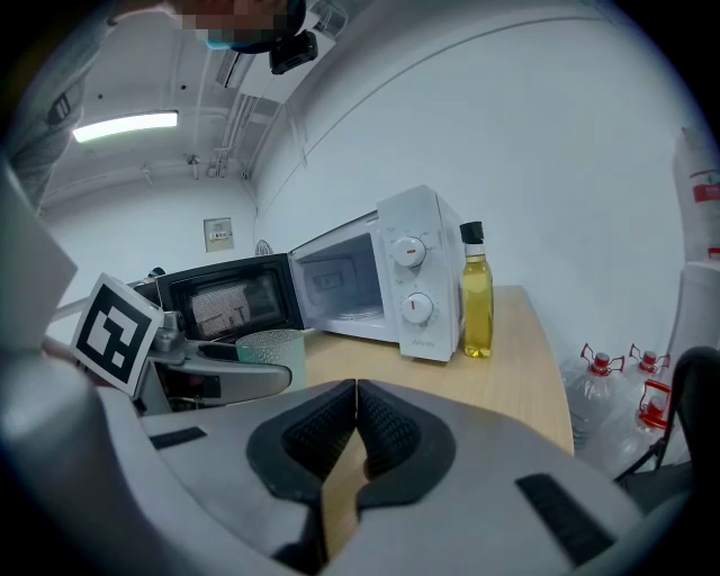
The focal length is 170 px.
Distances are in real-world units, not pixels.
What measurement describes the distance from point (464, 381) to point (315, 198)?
1587 millimetres

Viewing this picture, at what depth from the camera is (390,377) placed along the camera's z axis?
229 millimetres

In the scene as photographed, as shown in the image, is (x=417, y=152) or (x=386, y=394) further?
(x=417, y=152)

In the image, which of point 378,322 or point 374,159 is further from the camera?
point 374,159

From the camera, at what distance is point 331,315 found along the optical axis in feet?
1.527

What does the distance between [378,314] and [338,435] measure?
0.314m

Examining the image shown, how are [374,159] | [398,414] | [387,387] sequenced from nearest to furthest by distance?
[398,414], [387,387], [374,159]

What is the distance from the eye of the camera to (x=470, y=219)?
0.674 metres

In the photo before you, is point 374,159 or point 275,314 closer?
point 275,314

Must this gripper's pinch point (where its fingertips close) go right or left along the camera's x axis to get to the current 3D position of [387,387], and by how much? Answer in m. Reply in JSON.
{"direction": "right", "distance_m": 0.022}

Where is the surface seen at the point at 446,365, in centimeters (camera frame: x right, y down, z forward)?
(12.8, 10.9, 22.7)

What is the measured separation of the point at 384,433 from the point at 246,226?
3100 millimetres

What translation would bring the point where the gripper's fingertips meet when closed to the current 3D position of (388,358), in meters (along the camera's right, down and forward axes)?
(0.056, 0.062, 0.176)

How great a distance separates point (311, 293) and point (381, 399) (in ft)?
1.529

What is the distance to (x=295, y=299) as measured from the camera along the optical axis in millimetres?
475

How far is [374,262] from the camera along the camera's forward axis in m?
0.606

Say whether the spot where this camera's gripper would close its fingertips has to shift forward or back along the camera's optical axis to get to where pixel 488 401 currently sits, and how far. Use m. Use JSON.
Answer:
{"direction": "forward", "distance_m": 0.036}

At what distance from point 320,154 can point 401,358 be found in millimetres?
1641

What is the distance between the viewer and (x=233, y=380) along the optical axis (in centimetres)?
10.4

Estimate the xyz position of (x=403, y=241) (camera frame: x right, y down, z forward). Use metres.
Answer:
(0.053, -0.062, 0.201)

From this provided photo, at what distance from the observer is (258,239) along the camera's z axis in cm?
244.1

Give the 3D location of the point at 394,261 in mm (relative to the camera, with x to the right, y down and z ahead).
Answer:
(48, -43, 233)

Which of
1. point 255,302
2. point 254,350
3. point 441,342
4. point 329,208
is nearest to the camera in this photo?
point 254,350

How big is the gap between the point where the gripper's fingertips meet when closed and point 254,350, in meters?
0.099

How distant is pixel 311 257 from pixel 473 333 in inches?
16.21

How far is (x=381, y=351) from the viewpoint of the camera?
30.9 centimetres

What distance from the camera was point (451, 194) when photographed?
27.46 inches
